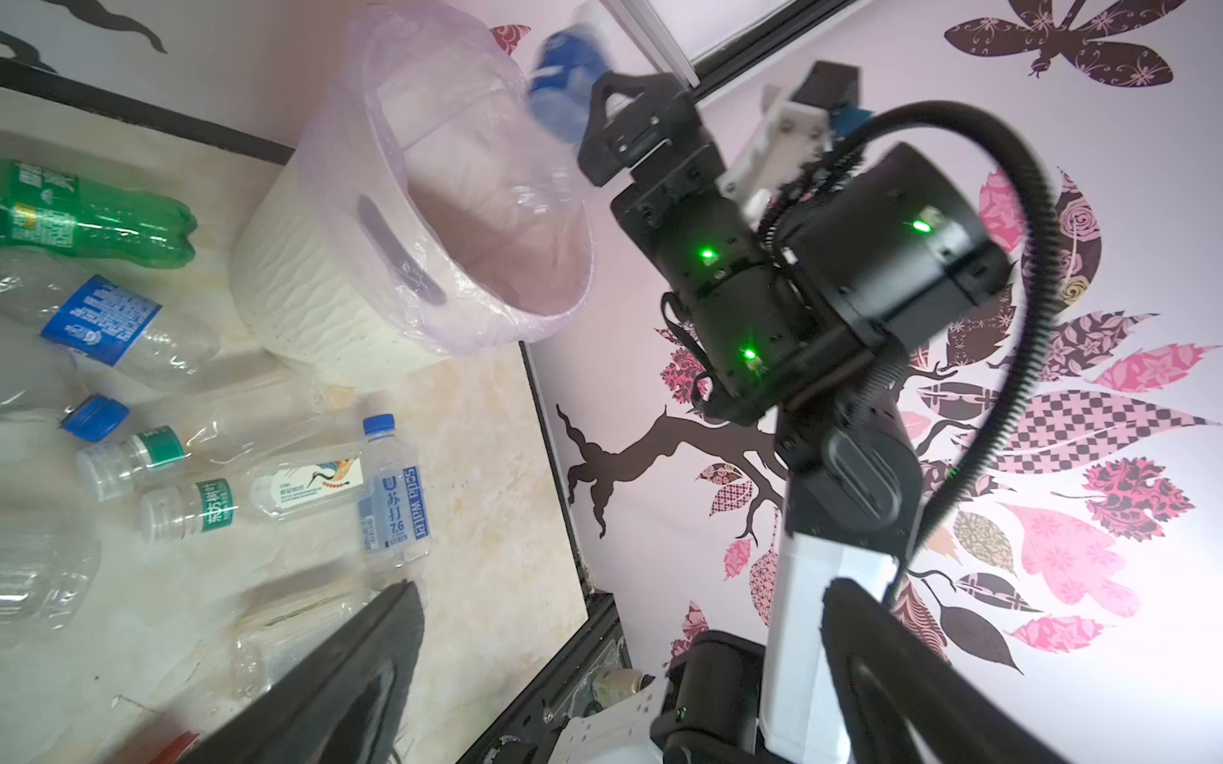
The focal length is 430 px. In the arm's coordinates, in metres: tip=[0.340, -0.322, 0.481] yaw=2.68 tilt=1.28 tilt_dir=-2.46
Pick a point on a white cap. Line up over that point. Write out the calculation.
White cap: at (163, 510)
Going straight down, the gripper lands at: (88, 658)
Offset right in the picture ≈ -0.011 m (measured in the arm's xy plane; from this camera angle, the point appears right of the landing spot)
Offset up in the picture ≈ 0.089 m
Picture right, in the arm's axes = (cos(yaw), sin(yaw)) = (cos(2.68), sin(2.68)) = (-0.895, 0.445)
Picture up, in the arm's axes = (-sin(yaw), cos(yaw)) = (-0.445, -0.895)
Move = offset right × picture right + offset up × picture up = -0.011 × (-0.895, 0.445) + 0.089 × (-0.445, -0.895) = (-0.030, -0.085) m
New position = tip + move = (0.340, -0.322) + (-0.030, -0.085) = (0.310, -0.407) m
Length of the move = √((-0.030)² + (-0.085)²) = 0.090 m
Lined up already (within 0.02 m)? 0.090 ≥ 0.02, so no
